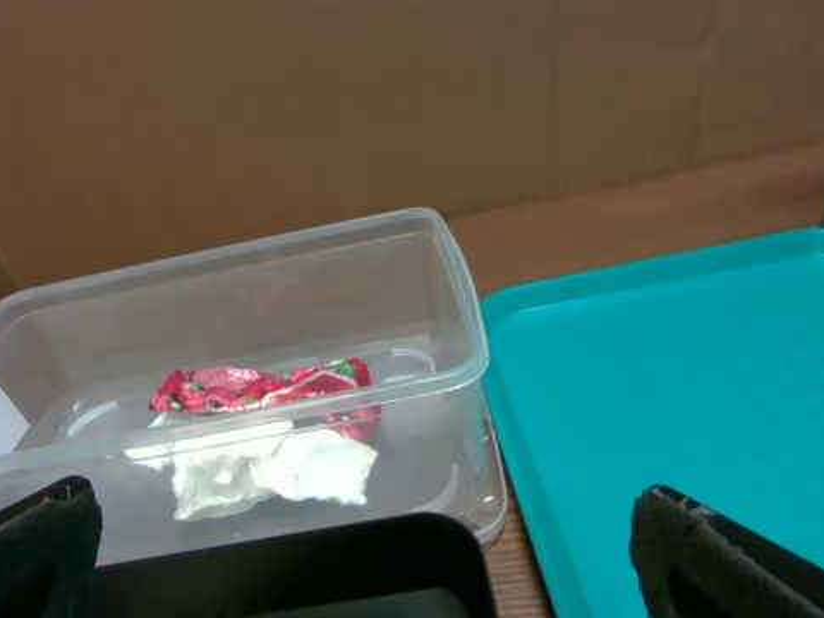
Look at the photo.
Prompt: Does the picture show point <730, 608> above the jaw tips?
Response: No.

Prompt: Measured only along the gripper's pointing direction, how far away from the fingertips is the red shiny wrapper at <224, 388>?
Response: ~22.5 cm.

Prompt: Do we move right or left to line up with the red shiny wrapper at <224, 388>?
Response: Left.

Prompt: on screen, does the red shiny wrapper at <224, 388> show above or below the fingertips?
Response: Above.

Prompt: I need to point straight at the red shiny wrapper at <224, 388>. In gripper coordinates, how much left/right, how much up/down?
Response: Left by 9.1 cm, then down by 12.8 cm.

